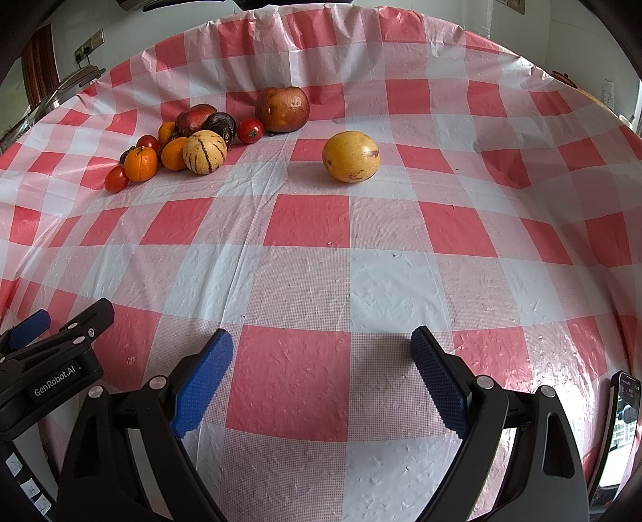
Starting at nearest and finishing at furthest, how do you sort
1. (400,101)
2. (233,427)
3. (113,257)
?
(233,427) < (113,257) < (400,101)

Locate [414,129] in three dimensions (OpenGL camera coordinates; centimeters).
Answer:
(11.0, 16.6, -25.0)

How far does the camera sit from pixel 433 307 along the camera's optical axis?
12.6 centimetres

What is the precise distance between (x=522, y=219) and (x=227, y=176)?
0.280 meters

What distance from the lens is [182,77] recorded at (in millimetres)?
223

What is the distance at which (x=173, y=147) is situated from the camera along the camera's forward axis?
20.7 centimetres

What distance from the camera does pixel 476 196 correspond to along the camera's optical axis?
0.625 ft

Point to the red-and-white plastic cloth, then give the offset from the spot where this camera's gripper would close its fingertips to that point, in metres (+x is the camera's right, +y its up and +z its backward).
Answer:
(305, 281), offset (-0.011, 0.029, -0.009)

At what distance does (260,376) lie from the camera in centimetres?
10.7

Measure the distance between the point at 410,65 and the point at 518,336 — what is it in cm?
30.1

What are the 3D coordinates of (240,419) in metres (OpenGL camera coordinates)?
(-0.038, -0.069, -0.094)

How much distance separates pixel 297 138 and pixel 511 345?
276mm

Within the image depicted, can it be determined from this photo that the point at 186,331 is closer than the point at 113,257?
Yes

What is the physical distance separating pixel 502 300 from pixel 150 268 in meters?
0.239

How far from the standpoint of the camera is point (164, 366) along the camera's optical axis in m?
0.108

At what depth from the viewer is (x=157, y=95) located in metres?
0.234

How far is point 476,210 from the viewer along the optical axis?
0.178 m

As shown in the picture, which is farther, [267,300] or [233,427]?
[267,300]

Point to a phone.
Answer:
(620,426)
